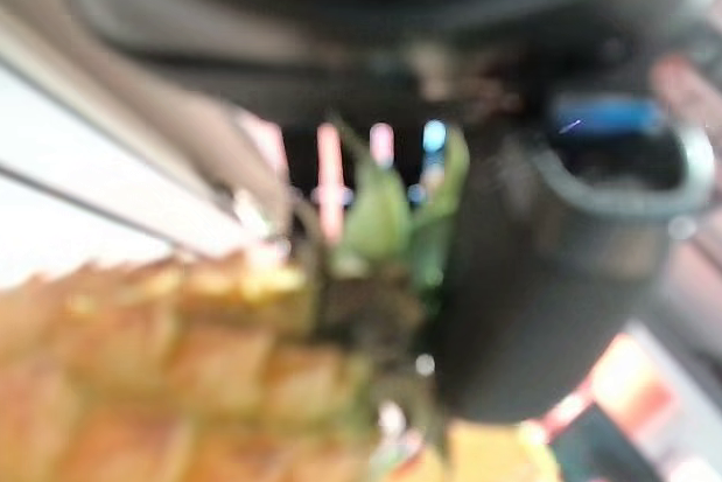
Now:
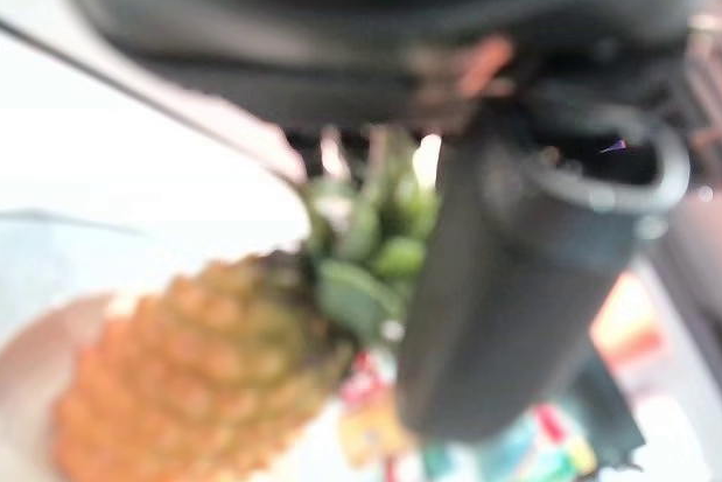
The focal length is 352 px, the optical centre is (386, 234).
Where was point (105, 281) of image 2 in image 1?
out of view
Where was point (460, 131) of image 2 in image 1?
on the gripper
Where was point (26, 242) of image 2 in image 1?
out of view
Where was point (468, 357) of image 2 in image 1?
on the gripper
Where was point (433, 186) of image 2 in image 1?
out of view
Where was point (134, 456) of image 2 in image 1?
out of view
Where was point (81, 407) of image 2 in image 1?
out of view
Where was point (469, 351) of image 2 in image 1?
on the gripper
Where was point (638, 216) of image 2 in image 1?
on the gripper
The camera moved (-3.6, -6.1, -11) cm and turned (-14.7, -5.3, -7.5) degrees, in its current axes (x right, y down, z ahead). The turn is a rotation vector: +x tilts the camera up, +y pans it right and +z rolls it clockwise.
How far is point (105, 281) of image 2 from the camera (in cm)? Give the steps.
In image 1: out of view, so can't triangulate
Depth ≈ 17.8 cm
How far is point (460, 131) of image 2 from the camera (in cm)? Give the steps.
In image 1: it moves with the camera, so can't triangulate
Depth ≈ 6.7 cm
